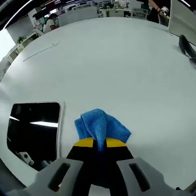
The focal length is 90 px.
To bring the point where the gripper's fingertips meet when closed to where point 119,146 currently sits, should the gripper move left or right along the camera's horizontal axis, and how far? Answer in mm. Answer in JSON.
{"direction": "right", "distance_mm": 18}

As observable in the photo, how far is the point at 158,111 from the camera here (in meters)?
0.13

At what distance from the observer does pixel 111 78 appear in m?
0.17

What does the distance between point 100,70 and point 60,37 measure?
1.491ft

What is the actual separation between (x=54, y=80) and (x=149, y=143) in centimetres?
25.0

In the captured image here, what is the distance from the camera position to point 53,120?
14.1 centimetres

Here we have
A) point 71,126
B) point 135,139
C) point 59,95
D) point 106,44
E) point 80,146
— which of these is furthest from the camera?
point 106,44

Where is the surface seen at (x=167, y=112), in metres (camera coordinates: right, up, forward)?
(0.134, -0.027, 0.125)

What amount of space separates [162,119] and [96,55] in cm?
22.7

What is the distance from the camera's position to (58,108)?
15.2cm

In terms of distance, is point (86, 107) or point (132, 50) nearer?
point (86, 107)

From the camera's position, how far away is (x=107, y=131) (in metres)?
0.11

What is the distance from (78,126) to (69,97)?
7.0cm

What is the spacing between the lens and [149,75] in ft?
0.55

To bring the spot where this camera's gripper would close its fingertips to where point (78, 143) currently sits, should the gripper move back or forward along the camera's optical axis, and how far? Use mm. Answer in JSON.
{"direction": "back", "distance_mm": 43}

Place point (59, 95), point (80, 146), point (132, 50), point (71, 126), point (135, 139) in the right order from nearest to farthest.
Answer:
point (80, 146), point (135, 139), point (71, 126), point (59, 95), point (132, 50)

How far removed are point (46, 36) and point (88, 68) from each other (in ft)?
2.65

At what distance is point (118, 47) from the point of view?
233 mm

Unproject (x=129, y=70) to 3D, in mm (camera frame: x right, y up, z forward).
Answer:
(73, 63, 180)

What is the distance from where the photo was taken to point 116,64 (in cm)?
19.5

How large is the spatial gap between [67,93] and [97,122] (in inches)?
4.02

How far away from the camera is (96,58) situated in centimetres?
21.4

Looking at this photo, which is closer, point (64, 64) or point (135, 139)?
point (135, 139)

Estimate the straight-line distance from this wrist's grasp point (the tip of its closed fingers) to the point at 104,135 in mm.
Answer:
33

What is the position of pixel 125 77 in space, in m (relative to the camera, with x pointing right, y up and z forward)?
(0.059, 0.045, 0.173)

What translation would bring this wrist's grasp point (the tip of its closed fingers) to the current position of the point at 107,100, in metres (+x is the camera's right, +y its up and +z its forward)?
(0.010, 0.053, 0.025)

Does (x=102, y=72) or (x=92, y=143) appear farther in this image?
(x=102, y=72)
